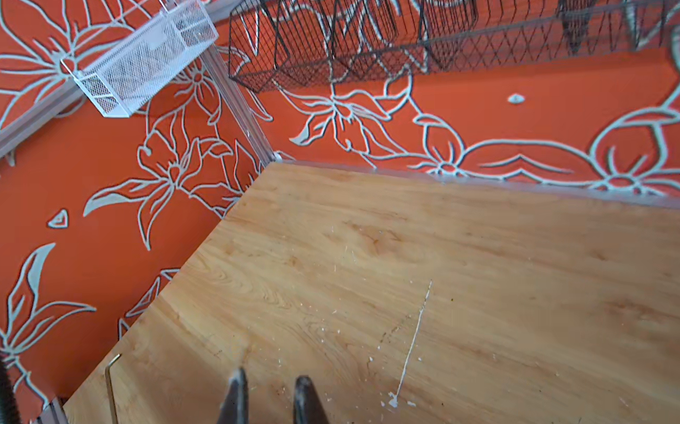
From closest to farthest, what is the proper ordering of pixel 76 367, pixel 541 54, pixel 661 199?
1. pixel 541 54
2. pixel 661 199
3. pixel 76 367

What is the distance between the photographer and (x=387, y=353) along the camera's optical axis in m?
0.508

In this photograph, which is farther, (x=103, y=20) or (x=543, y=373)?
(x=103, y=20)

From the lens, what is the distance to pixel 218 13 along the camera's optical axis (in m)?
0.674

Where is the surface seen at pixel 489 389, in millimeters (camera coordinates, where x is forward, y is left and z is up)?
(447, -161, -186)

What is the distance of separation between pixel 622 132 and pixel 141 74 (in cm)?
71.3

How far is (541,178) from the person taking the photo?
0.631 meters

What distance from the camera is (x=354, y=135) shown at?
779mm

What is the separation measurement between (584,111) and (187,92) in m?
0.751

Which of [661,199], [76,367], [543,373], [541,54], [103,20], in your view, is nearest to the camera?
[543,373]

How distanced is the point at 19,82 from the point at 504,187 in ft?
2.842

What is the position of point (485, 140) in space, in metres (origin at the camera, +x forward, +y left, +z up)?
(0.633, -0.229, 0.112)

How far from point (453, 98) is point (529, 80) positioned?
0.105 meters

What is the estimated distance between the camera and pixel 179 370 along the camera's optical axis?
0.599 meters

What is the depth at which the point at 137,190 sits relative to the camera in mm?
731

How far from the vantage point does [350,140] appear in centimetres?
79.6

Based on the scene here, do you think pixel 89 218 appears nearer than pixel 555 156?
No

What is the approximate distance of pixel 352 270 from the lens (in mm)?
623

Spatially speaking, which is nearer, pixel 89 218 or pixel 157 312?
pixel 89 218

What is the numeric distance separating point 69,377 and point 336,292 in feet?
1.989

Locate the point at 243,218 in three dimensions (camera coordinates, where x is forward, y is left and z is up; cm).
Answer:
(84.6, 24.4, -1.4)

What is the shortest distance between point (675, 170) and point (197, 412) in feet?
2.365

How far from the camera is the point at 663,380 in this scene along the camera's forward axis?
412 mm
